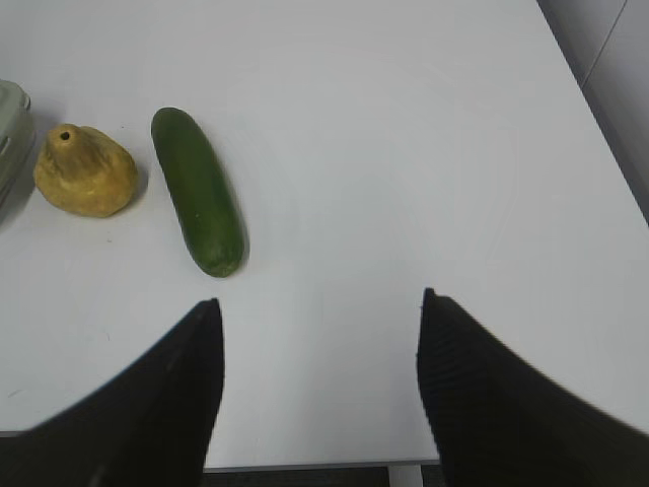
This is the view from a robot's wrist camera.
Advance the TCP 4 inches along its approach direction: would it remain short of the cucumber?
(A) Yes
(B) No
A
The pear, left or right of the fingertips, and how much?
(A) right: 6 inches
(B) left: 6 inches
B
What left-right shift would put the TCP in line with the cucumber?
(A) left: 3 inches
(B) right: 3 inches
A
